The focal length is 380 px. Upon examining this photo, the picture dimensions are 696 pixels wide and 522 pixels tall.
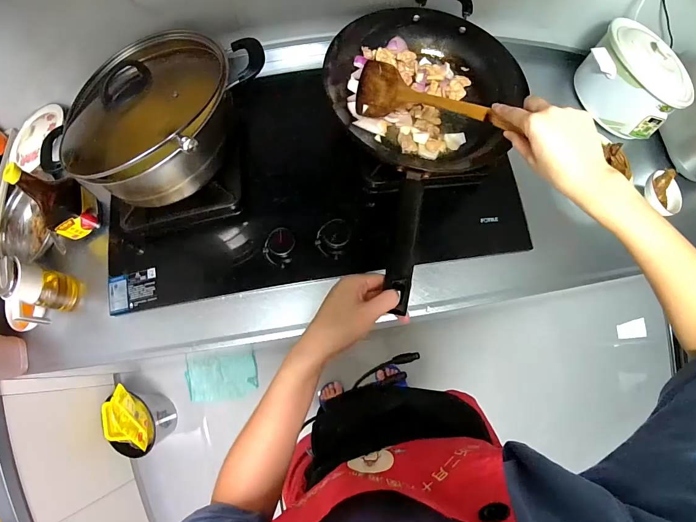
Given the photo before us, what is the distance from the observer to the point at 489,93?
1.947 feet

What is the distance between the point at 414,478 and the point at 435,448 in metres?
0.04

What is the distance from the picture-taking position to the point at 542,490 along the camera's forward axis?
9.83 inches

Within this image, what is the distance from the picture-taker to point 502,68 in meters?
0.56

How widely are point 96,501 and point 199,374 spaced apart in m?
0.79

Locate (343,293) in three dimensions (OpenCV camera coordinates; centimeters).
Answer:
(-0.5, 3.4, 39.8)

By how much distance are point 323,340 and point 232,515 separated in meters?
0.21

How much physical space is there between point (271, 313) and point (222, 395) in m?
0.86

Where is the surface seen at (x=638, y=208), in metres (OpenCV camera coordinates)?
(0.260, -0.056, 0.266)

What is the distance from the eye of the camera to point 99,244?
63.4 cm

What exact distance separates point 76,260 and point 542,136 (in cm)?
81.7

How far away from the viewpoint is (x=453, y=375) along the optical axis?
58.10 inches

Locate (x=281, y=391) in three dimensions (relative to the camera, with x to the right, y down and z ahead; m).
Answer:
(-0.067, 0.126, 0.353)

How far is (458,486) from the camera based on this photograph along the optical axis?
0.889ft

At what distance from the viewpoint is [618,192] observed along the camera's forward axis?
276 millimetres

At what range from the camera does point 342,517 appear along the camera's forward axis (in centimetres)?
26.6

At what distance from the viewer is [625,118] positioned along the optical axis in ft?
2.10
